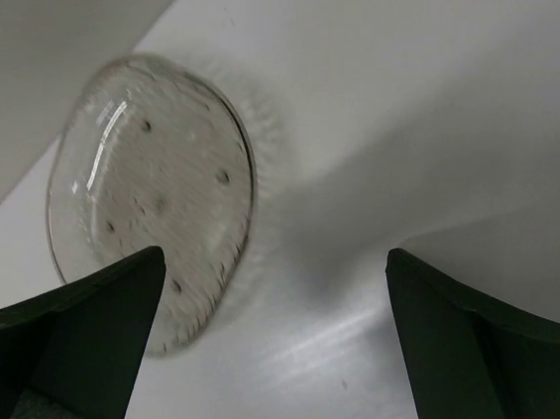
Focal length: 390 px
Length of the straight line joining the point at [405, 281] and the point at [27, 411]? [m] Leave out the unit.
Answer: 0.103
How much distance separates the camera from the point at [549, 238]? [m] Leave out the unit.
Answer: 0.123
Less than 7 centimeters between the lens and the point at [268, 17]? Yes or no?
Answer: no
